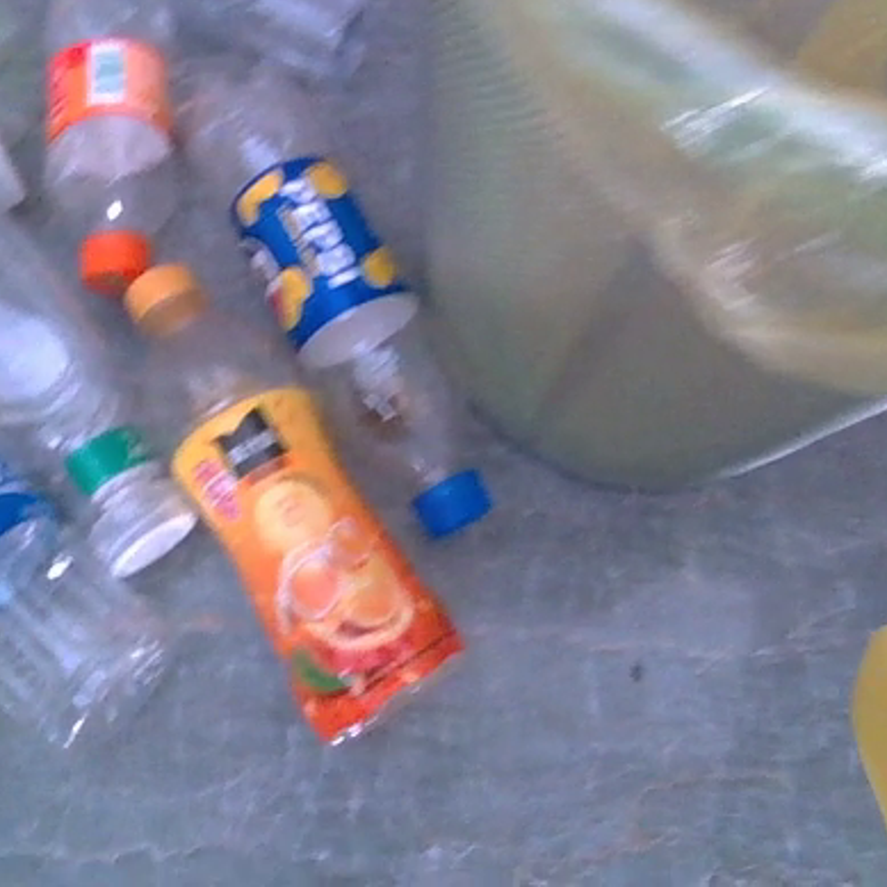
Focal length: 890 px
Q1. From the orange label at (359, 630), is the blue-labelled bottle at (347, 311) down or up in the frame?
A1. up

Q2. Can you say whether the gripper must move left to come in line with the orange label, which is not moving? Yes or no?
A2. yes

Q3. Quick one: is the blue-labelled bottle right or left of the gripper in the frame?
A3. left

